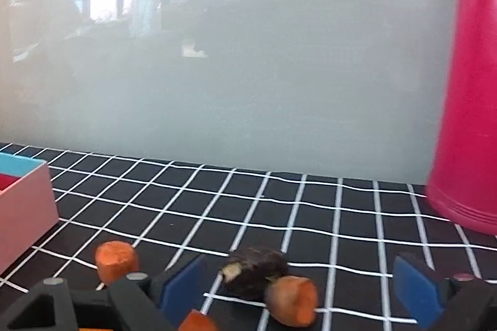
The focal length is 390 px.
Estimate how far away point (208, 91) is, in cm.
44.1
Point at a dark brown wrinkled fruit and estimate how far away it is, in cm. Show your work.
Location: (249, 269)
Edges: (223, 265), (278, 278)
Size in the image = √((278 − 223)² + (278 − 265)²) = 57 px
Physical size ≈ 3.5 cm
Distance from the camera = focal length × physical size ÷ size in the image = 390 × 3.5 ÷ 57 = 23.9 cm
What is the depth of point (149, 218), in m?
0.318
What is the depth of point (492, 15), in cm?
28.5
